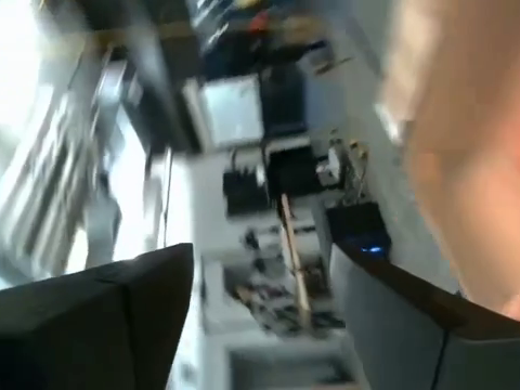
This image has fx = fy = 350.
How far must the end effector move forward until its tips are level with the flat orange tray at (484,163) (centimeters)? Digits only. 13.4
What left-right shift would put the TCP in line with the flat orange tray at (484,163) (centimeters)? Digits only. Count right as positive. 16.4
